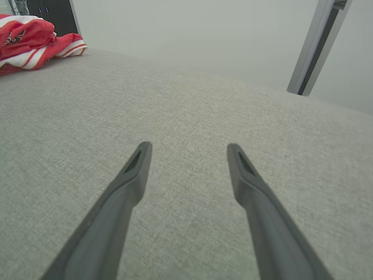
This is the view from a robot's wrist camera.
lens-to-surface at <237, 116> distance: 9.0 in
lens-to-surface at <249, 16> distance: 20.3 in
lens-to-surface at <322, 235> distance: 4.8 in
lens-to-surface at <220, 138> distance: 7.6 in
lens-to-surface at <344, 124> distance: 9.0 in
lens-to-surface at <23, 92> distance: 10.4 in
